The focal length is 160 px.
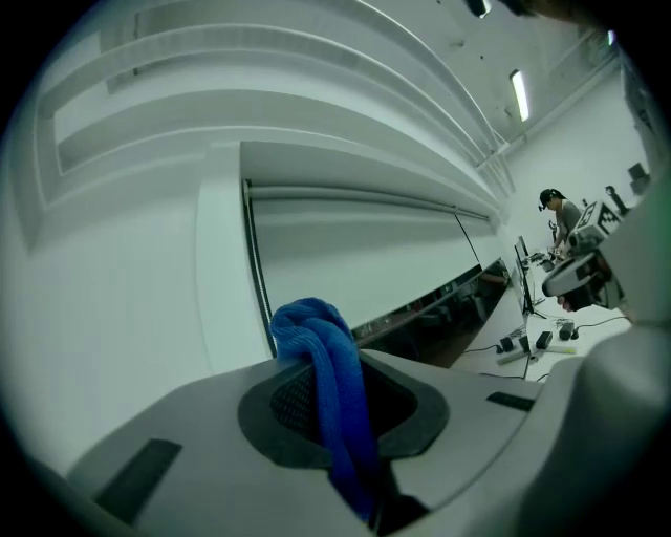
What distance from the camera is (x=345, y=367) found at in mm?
84

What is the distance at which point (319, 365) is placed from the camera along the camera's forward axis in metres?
0.083

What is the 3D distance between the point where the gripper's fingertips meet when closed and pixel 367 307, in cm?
49.0

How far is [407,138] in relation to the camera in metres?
0.737

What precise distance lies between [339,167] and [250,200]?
39.5 cm

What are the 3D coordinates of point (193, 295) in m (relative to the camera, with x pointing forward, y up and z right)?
(0.213, -0.044, -0.243)

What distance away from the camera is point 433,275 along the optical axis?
0.815 m

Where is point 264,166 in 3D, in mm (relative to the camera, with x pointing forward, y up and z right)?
(493, 380, -265)

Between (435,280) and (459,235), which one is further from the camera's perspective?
(459,235)

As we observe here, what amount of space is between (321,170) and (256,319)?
24.48 inches

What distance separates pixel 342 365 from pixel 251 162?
2.124ft

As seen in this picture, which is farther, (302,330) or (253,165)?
(253,165)

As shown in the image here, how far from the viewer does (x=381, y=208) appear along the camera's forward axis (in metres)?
0.847

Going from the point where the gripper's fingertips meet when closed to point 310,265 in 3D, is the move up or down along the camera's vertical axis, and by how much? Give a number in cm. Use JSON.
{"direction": "up", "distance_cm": 6.6}

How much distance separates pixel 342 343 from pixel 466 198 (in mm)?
1860

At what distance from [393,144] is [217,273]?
103.9cm

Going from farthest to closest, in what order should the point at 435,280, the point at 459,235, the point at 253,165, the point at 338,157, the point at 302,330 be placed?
the point at 459,235 → the point at 435,280 → the point at 338,157 → the point at 253,165 → the point at 302,330

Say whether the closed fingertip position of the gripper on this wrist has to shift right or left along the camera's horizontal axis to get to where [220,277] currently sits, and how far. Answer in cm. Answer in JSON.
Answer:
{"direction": "left", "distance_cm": 20.7}

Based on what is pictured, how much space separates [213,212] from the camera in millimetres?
267

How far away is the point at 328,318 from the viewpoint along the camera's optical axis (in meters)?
0.100

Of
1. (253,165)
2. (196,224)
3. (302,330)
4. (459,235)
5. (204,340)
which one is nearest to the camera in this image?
(302,330)

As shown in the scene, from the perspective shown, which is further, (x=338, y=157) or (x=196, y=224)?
(x=338, y=157)

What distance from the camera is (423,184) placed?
0.881 m

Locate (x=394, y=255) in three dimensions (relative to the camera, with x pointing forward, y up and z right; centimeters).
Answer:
(74.0, 6.8, 28.0)

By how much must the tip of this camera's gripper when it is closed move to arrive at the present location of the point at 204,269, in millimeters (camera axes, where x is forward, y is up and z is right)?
(118, 54, -237)

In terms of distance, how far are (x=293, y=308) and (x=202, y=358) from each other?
0.233m

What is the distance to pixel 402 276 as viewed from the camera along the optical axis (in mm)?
709
